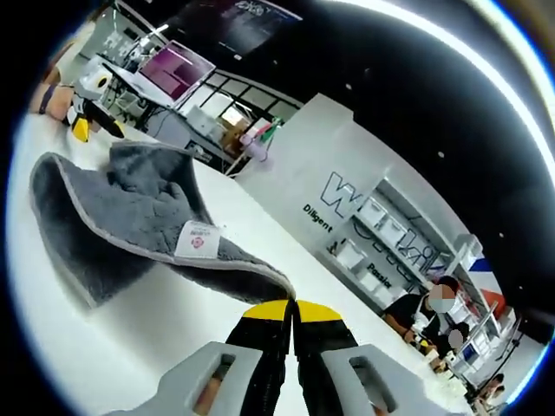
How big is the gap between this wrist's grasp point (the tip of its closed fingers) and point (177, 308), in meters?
0.141

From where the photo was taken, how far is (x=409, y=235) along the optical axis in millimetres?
2359

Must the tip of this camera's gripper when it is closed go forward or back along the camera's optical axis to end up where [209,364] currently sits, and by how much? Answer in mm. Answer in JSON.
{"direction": "back", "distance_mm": 82}

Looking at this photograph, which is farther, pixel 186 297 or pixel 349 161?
pixel 349 161

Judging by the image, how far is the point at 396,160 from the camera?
98.32 inches

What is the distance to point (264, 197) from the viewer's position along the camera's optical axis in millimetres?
2810

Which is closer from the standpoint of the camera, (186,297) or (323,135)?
(186,297)

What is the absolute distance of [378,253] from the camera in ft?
8.042

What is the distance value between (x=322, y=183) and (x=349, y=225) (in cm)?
76.2

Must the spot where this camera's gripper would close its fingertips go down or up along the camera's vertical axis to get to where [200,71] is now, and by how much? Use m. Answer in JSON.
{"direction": "up", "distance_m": 0.667}

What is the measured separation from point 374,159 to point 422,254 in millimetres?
1701

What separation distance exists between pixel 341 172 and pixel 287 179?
838 mm

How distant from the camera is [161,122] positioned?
187.2cm

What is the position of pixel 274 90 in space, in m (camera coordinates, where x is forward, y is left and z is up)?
(3.604, 0.327, 3.034)

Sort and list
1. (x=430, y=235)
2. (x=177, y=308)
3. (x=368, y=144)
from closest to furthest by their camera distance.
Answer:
(x=177, y=308) → (x=430, y=235) → (x=368, y=144)

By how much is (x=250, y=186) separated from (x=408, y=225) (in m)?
2.542

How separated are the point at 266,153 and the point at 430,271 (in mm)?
3128

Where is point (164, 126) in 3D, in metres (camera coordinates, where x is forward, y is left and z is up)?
(1.847, 1.688, 1.251)

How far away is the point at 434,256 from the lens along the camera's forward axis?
221.0cm

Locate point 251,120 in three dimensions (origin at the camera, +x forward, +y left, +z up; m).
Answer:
(3.721, 0.829, 2.239)

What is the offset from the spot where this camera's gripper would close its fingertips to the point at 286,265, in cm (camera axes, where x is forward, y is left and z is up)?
(42.0, 1.6, -9.1)

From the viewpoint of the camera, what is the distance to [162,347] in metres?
0.101

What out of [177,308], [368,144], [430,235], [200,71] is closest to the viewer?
[177,308]

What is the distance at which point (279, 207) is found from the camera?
2817mm

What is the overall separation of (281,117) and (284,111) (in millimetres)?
174

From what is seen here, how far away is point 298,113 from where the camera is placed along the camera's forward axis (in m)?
2.691

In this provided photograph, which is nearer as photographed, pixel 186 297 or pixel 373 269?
pixel 186 297
